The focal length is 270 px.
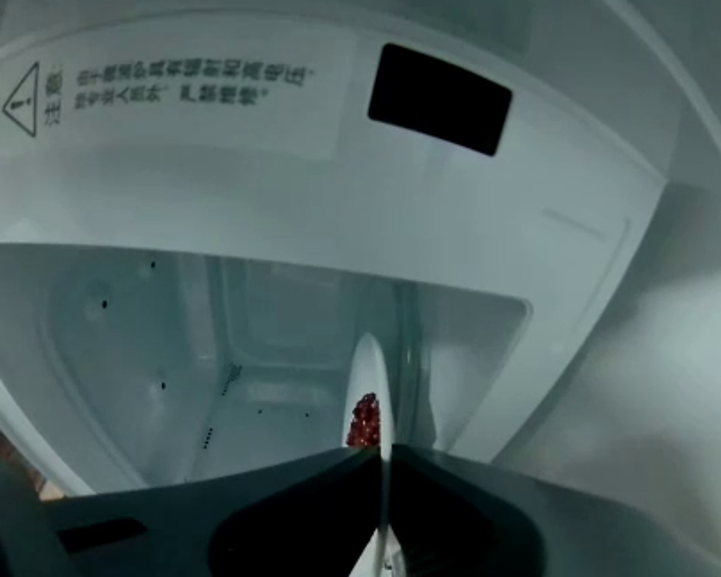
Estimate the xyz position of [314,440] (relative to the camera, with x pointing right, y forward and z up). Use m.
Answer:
(-0.062, 0.308, -0.191)

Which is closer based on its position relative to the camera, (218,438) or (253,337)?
(218,438)

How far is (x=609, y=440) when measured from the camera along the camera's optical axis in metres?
0.059

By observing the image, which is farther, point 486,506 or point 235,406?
point 235,406

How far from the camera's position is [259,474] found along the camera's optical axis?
0.065m

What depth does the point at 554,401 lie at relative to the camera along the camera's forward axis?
82mm

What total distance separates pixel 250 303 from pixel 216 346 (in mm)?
68

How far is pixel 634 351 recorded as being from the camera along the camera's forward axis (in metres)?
0.058

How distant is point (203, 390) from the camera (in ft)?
0.927

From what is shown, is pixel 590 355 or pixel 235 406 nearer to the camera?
pixel 590 355

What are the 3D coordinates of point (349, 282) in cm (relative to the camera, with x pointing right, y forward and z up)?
(-1.3, 32.5, 0.8)

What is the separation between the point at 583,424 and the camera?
70mm

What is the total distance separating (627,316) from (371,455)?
0.102 m

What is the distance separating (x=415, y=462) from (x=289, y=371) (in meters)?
0.330

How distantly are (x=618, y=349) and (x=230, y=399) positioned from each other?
38.1 centimetres

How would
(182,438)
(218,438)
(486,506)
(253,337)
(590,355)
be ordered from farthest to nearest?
(253,337)
(218,438)
(182,438)
(590,355)
(486,506)

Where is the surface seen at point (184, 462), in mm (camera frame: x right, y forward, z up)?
(-179, 211, -164)

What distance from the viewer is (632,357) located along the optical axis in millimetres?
58

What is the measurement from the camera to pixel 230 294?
315 millimetres

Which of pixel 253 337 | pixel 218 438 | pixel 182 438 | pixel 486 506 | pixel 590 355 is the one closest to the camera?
pixel 486 506

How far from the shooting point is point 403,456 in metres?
0.085

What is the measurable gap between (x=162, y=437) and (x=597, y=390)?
299mm

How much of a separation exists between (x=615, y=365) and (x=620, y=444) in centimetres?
2.7
